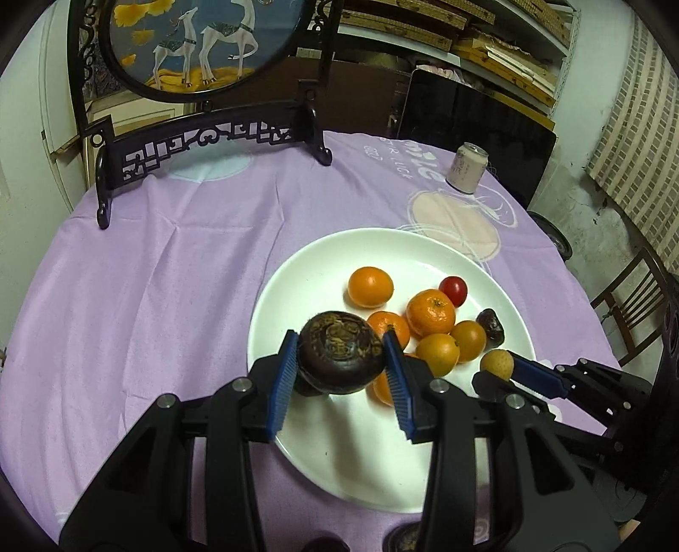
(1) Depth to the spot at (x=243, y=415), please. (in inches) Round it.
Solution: Approximately 3 inches.
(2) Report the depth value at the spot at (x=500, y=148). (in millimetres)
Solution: The camera is 1038 millimetres from the spot at (x=500, y=148).
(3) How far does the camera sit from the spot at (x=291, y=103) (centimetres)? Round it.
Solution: I'd estimate 37 centimetres.
